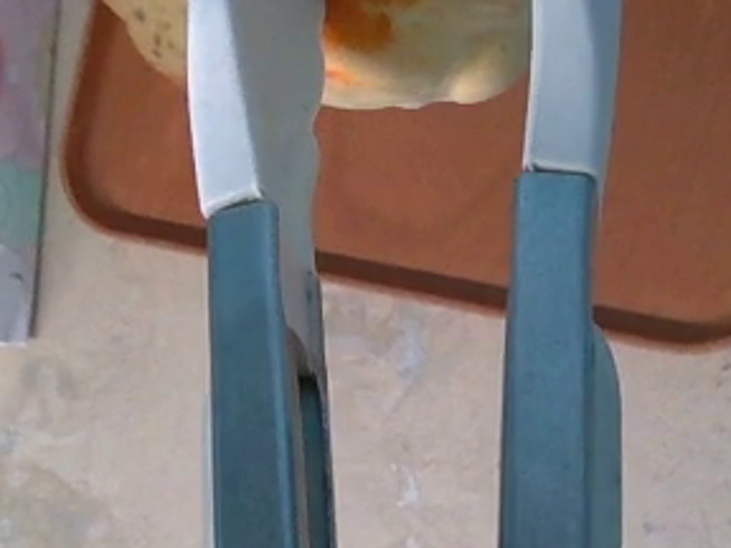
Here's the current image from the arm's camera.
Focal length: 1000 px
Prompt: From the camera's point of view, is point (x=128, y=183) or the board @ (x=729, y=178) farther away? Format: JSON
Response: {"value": "point (x=128, y=183)"}

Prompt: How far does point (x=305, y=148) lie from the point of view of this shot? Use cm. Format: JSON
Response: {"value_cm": 10.7}

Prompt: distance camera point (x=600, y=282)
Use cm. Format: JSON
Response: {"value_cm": 30.3}

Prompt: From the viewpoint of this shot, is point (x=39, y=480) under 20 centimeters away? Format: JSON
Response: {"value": false}

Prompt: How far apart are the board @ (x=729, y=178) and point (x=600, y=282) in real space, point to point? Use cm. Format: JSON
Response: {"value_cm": 4.8}

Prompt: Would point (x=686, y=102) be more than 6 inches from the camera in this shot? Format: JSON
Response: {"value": true}

